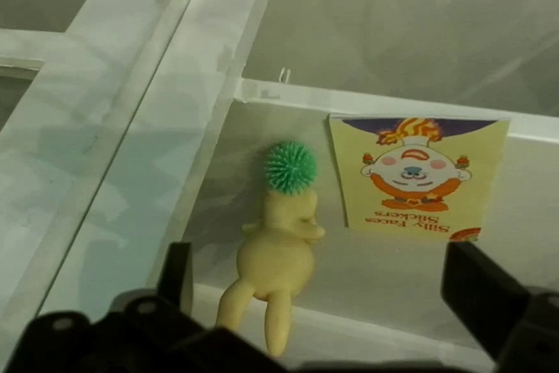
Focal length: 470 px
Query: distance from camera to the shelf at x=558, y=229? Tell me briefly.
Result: The z-distance from the camera to the shelf is 34.1cm.
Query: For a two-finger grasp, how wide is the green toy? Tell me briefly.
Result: The estimated width of the green toy is 3.8cm.
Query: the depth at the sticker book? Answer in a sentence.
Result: By my estimate, the sticker book is 33.6cm from the camera.
